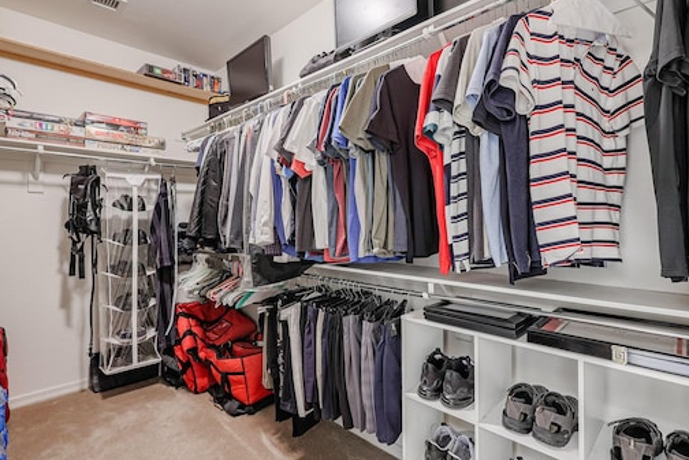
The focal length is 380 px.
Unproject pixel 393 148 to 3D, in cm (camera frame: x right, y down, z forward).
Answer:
(18, -30, 139)

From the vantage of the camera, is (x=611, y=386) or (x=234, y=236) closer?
(x=611, y=386)

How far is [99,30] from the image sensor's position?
113 inches

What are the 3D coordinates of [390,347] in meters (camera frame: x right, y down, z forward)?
(0.20, 0.50, 1.65)

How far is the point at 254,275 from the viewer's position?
2406 millimetres

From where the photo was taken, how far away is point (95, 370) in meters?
2.87

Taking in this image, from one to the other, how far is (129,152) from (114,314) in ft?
3.83

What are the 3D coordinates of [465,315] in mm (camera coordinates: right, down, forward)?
(450, 315, 1403)

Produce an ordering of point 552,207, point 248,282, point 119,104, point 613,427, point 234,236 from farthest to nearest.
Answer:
point 119,104, point 248,282, point 234,236, point 613,427, point 552,207

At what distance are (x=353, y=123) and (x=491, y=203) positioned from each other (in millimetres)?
573

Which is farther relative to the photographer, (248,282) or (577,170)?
(248,282)

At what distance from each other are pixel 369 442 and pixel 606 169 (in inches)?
71.0

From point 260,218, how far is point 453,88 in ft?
3.57

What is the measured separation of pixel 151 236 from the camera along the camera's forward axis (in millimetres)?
2807

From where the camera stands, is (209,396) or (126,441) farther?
(209,396)

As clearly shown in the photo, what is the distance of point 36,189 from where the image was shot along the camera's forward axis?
2754 mm

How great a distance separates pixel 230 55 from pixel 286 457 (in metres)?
3.05

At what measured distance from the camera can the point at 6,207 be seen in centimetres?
265

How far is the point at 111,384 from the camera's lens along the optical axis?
287cm

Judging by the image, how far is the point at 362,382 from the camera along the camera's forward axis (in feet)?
5.63

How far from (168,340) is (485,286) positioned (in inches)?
97.8

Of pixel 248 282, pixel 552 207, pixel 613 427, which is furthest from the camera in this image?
pixel 248 282

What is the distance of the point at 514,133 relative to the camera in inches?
43.0
